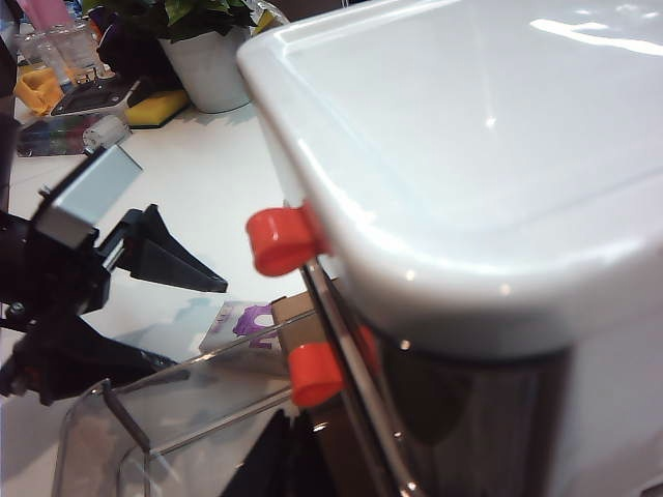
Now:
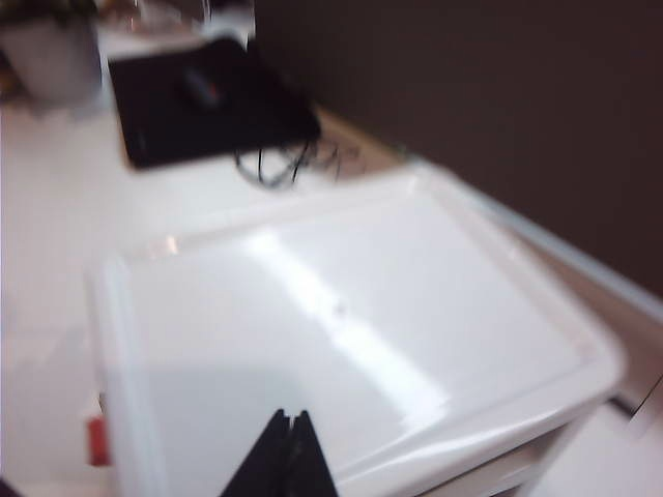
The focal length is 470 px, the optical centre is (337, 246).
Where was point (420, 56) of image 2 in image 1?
out of view
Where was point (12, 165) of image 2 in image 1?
[184, 162]
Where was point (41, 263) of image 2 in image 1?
[211, 235]
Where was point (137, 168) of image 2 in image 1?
hidden
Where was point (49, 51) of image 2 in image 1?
[211, 61]
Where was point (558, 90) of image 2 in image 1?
out of view
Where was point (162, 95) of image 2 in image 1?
hidden
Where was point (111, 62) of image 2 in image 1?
hidden
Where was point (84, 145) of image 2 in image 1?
[243, 141]
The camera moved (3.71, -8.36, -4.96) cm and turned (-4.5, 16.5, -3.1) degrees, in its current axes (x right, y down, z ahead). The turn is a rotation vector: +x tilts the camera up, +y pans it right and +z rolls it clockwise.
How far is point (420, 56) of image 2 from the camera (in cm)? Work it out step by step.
Same point in image 1: out of view, so can't triangulate
Depth ≈ 58.7 cm
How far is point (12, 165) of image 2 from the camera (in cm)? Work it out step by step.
Same point in image 1: (184, 162)
Lens distortion: small
Without the rotation = (184, 162) rotated by (4.5, -16.5, 3.1) degrees = (16, 93)
Parallax in y = 93 − 165 = -72 px
Pixels from centre = 93 − 246 = -153 px
Depth = (focal length × move down − pixels from centre × move ahead) / parallax = (470 × (-8.36) − (-153) × (-4.96)) / (-72) = (-3929.2 − 758.88) / (-72) = -4688.08 / (-72) = 65.1 cm
